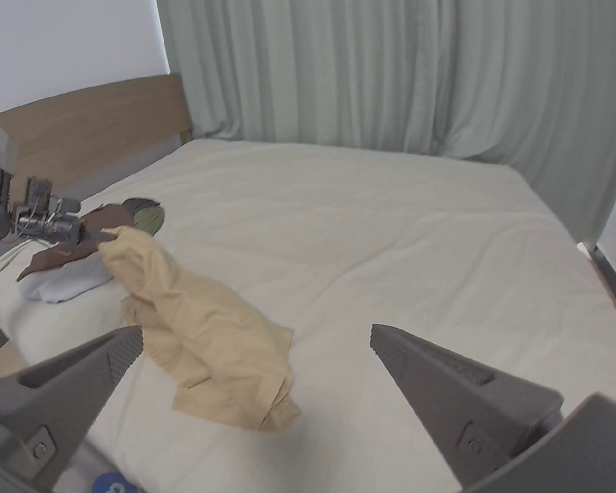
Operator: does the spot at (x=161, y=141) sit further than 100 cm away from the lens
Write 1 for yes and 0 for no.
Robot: 1
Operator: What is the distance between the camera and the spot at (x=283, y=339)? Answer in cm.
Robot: 43 cm
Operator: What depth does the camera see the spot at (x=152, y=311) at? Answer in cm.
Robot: 44 cm
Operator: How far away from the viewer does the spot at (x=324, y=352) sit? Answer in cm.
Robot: 42 cm
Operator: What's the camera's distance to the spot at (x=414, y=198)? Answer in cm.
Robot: 83 cm
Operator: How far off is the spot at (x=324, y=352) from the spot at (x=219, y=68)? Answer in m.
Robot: 1.52 m
